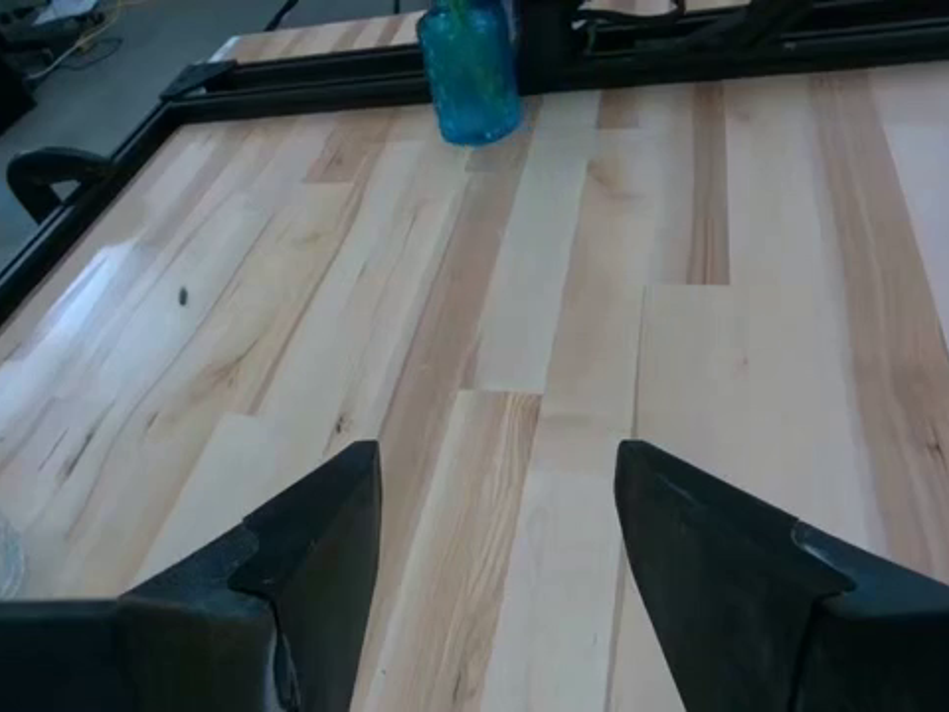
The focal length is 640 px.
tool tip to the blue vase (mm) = 419
